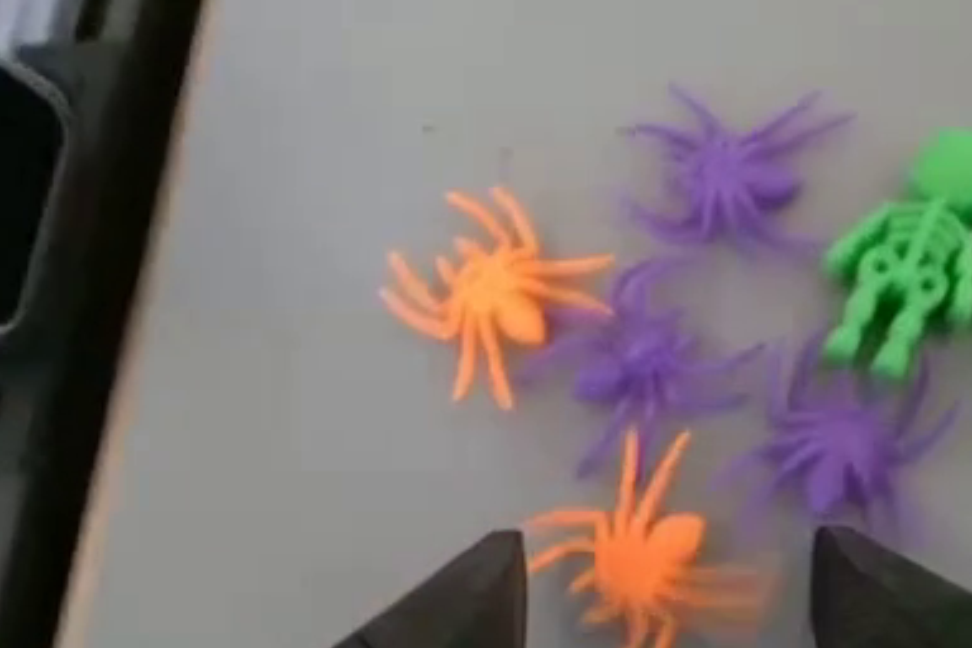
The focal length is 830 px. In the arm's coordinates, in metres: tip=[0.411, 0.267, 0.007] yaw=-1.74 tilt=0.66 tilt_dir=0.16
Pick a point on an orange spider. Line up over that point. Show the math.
Orange spider: at (646, 573)
Going straight down, the gripper lands at: (687, 583)
Offset right in the picture ≈ -0.005 m
Offset up in the picture ≈ 0.001 m
Picture right, in the arm's axes = (cos(yaw), sin(yaw)) = (cos(-1.74), sin(-1.74)) = (-0.168, -0.986)
Picture up, in the arm's axes = (-sin(yaw), cos(yaw)) = (0.986, -0.168)
Move = offset right × picture right + offset up × picture up = -0.005 × (-0.168, -0.986) + 0.001 × (0.986, -0.168) = (0.002, 0.005) m
New position = tip + move = (0.411, 0.267) + (0.002, 0.005) = (0.413, 0.272) m
Length of the move = √(0.002² + 0.005²) = 0.005 m
Lined up to begin with (within 0.02 m)? 0.005 < 0.02, so yes
